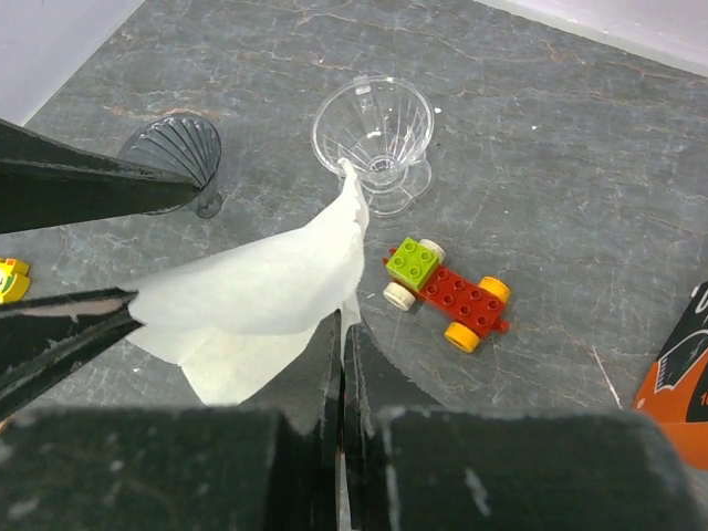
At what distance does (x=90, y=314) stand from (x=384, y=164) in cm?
39.4

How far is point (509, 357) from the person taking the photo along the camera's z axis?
39.7 centimetres

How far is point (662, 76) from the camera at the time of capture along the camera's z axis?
46.4cm

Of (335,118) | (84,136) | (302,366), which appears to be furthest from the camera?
(84,136)

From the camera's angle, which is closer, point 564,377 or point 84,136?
point 564,377

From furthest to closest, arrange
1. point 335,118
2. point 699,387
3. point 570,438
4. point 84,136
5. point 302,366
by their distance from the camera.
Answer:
1. point 84,136
2. point 335,118
3. point 699,387
4. point 302,366
5. point 570,438

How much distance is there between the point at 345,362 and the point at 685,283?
398 mm

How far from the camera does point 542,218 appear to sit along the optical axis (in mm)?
435

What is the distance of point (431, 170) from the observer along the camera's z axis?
47.4 centimetres

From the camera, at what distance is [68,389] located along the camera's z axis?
0.464 metres

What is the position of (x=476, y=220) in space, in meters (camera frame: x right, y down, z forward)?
(0.114, -0.042, 0.447)

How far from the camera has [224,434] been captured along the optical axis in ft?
0.107

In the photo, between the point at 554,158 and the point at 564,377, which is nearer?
the point at 564,377

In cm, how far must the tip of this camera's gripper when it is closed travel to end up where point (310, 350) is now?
4.2

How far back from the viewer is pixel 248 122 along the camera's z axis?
544 mm

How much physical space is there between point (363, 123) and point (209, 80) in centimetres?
24.0

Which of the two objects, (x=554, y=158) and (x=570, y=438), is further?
(x=554, y=158)

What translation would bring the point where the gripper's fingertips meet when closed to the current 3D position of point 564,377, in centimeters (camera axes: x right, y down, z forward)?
(17.2, 7.3, 23.4)

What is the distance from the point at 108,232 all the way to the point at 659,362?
54.1 cm

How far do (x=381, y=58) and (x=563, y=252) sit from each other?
11.68 inches

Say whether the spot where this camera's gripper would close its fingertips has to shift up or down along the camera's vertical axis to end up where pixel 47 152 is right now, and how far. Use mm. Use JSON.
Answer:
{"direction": "up", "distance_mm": 45}

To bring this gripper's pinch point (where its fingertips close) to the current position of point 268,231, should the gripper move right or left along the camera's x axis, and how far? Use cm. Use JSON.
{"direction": "left", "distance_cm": 8.4}

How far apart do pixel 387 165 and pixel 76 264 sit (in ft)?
1.161

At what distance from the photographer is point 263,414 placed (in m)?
0.035

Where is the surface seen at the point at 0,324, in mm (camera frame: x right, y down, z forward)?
(-72, 12, 96)

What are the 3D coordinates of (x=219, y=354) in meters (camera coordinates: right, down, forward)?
(-0.046, 0.031, 0.163)

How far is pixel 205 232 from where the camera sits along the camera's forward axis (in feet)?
1.643
